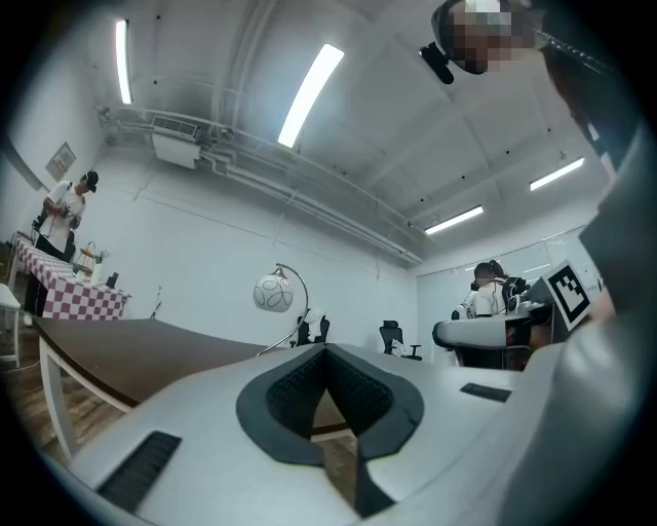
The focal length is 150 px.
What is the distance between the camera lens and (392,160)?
240.8cm

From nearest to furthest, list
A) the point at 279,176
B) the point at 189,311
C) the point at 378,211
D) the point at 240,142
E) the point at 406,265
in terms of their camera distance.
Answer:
1. the point at 189,311
2. the point at 240,142
3. the point at 279,176
4. the point at 378,211
5. the point at 406,265

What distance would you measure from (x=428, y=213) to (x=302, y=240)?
2940 mm

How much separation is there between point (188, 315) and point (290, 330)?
1491mm

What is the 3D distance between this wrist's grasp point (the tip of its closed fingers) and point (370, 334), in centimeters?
337.5

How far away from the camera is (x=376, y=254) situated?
3763 millimetres

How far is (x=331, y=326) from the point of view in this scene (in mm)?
2646

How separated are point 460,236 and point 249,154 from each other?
15.706ft

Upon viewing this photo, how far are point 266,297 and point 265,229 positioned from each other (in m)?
2.342

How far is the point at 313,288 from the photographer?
267.1cm

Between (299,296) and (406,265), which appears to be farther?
(406,265)

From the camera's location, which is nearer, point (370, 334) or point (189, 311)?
point (189, 311)

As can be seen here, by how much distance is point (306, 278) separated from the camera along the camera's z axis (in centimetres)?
264.9

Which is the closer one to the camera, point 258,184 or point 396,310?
point 258,184

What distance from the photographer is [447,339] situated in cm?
13.0

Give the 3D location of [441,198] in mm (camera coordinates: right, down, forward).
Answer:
(2488, -1393, 2794)

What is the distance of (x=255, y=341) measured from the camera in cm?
199.3

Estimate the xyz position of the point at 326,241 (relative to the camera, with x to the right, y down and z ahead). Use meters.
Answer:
(-0.014, -0.415, 3.081)

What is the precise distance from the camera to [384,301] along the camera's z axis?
3.474 m

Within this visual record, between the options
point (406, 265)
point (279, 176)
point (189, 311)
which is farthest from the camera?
point (406, 265)

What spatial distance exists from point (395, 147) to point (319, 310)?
3.054 m

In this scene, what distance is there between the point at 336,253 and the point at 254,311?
6.113 ft

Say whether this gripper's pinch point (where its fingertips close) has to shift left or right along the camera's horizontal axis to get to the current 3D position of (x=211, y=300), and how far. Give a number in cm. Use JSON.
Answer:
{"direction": "left", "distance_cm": 161.6}

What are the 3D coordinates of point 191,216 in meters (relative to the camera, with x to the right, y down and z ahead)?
(-2.119, -0.723, 1.906)

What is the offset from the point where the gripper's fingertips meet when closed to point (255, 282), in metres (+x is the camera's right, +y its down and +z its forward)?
(-1.103, 0.240, 2.101)

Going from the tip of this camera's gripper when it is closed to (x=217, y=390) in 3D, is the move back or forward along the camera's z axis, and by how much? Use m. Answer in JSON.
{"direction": "back", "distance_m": 0.055}

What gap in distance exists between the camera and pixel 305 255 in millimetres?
2765
